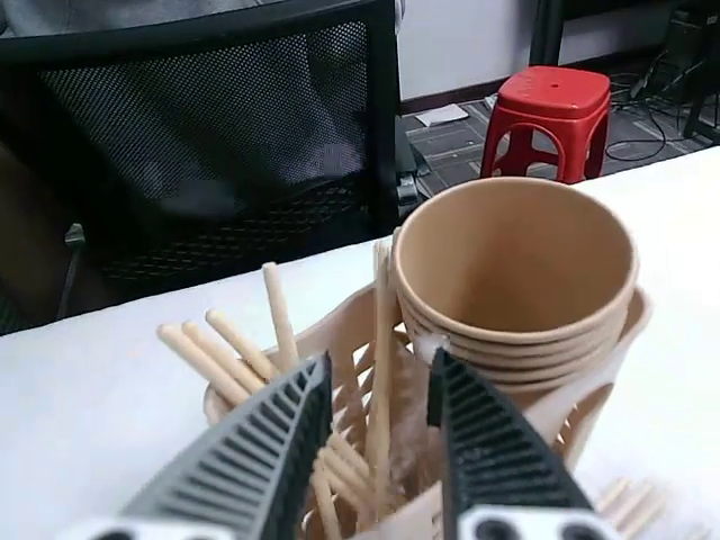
which of the basket near (x=630, y=332) and the paper cups near (x=518, y=259) does the camera see from farther away
=> the paper cups
how much deeper in the frame is point (x=458, y=120) than point (x=549, y=218)
=> about 1.834 m
Measure how far point (x=458, y=120) and the basket near (x=630, y=332) are from each other.
=> about 1.974 m
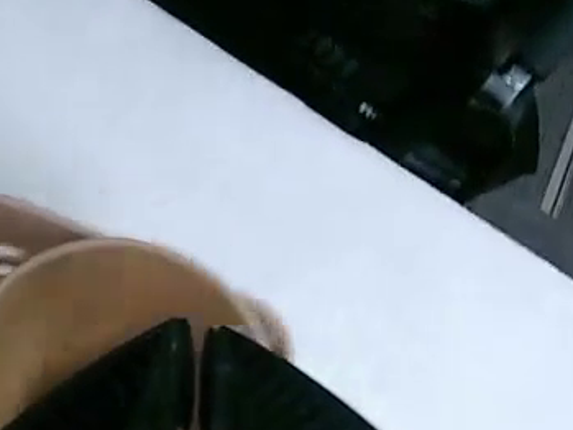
which of point (x=215, y=115) and point (x=450, y=141) does the camera see from farther away
=> point (x=450, y=141)
how much deeper in the frame is point (x=435, y=2) than point (x=563, y=301)
=> about 0.189 m
Measure how far point (x=450, y=141) and point (x=435, y=2) are from each other.
=> about 0.167 m
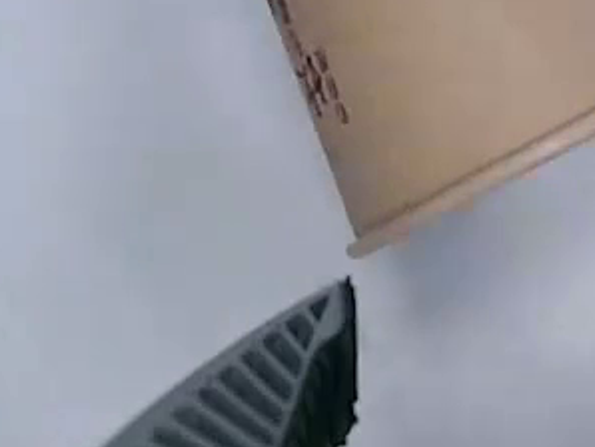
which of point (x=212, y=110) and point (x=544, y=196) does the camera see from farther away
=> point (x=212, y=110)
how much deeper in the frame is point (x=142, y=378) than point (x=254, y=240)
=> about 0.050 m
Measure how far point (x=0, y=120) and point (x=142, y=378) are from each other.
=> about 0.096 m
